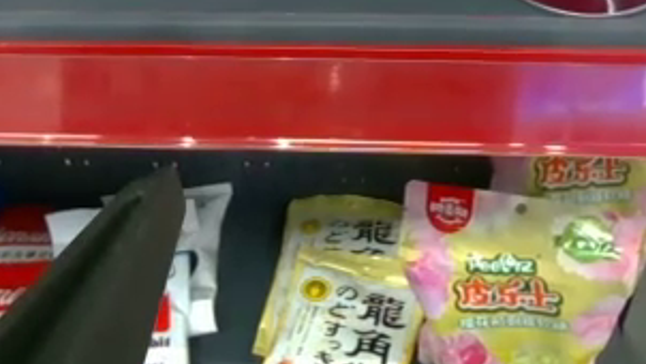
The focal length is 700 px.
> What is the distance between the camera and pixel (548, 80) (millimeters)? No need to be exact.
About 248 mm.
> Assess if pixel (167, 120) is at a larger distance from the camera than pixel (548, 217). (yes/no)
No.
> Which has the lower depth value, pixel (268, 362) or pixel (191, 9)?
Pixel (191, 9).
